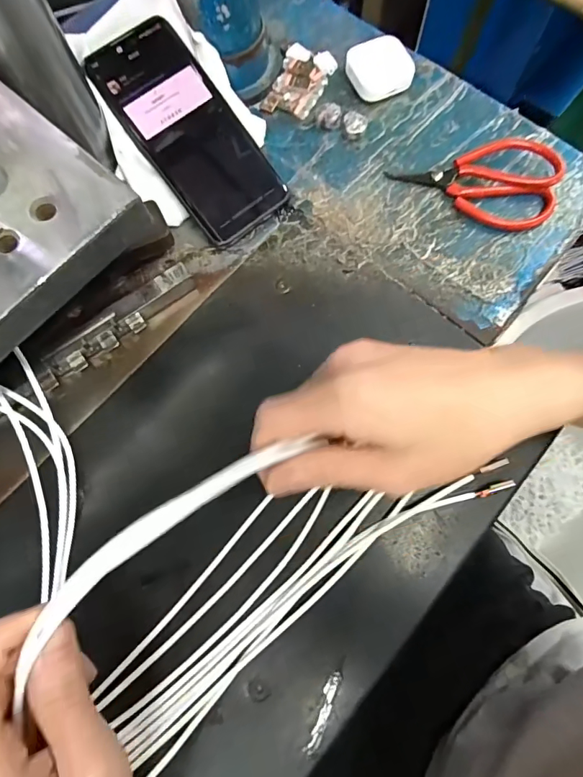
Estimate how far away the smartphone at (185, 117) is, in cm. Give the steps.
Opposite edges: (117, 37), (254, 228)
Physical size parallel to the image plane ≈ 17.7 cm
Apparent size = √((254 - 117)² + (228 - 37)²) = 235 px
Focal length ≈ 450 px
Depth = focal length × physical size / apparent size = 450 × 17.7 / 235 = 33.9 cm
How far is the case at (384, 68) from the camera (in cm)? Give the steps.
Opposite edges: (349, 81), (412, 57)
Physical size parallel to the image plane ≈ 5.7 cm
Apparent size = √((412 - 349)² + (81 - 57)²) = 67 px
Depth = focal length × physical size / apparent size = 450 × 5.7 / 67 = 38.3 cm
